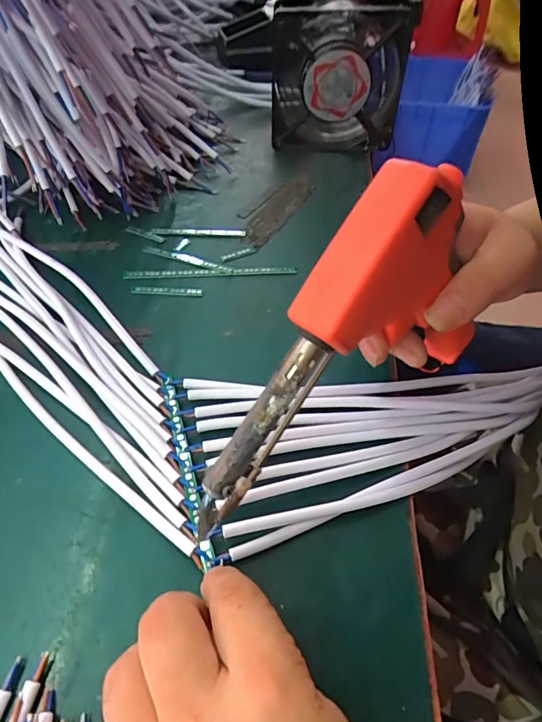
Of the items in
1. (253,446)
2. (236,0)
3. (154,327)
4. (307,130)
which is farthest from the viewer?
(236,0)

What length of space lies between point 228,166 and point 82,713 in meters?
0.435

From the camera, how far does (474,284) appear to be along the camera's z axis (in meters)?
0.233

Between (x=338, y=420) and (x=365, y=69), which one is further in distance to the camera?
(x=365, y=69)

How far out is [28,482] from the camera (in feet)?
0.854

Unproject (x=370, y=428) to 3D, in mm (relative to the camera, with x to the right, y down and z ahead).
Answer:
(58, 40, 281)

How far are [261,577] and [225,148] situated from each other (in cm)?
41.8

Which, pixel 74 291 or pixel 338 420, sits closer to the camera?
pixel 338 420

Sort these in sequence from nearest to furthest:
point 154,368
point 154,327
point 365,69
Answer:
point 154,368
point 154,327
point 365,69

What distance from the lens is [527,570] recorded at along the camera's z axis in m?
0.311

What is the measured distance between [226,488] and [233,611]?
0.162ft

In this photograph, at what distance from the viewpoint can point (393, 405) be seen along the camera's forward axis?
0.290 meters

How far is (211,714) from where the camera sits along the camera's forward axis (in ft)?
0.471

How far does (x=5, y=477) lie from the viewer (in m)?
0.263

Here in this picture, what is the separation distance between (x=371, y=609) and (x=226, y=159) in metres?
0.415

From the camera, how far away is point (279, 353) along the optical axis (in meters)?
0.320

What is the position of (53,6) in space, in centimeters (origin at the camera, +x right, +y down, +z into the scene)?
(-14.0, -22.8, 30.6)

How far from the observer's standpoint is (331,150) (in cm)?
49.7

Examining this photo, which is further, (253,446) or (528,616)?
(528,616)

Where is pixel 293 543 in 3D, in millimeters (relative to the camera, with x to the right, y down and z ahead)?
(11, 93, 240)

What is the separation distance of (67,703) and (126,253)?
30.5cm

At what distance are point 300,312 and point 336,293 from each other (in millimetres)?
18

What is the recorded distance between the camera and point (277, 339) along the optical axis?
32.7 cm
